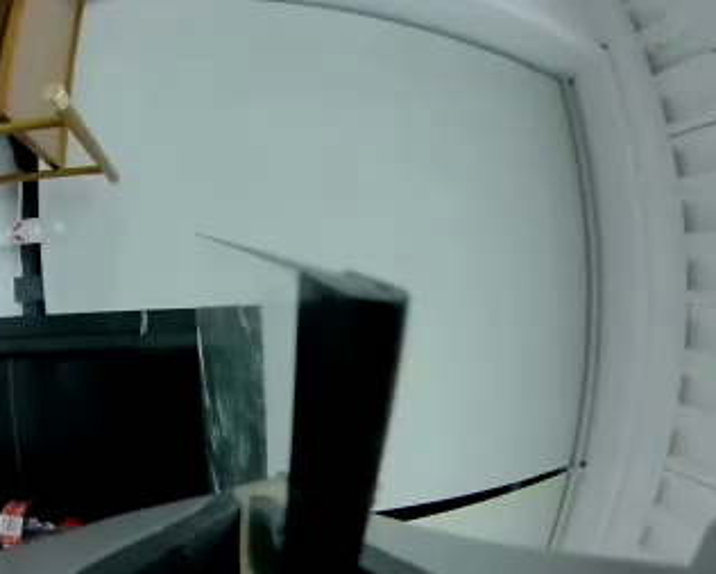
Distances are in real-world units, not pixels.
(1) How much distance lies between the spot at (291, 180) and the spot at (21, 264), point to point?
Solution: around 2.8 feet
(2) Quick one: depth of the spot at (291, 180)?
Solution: around 3.2 feet
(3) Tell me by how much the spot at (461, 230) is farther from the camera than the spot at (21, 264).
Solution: around 1.8 feet
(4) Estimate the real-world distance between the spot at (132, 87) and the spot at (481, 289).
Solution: around 4.3 feet
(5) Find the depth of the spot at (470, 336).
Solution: around 4.1 feet
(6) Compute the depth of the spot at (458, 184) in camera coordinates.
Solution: around 4.1 feet
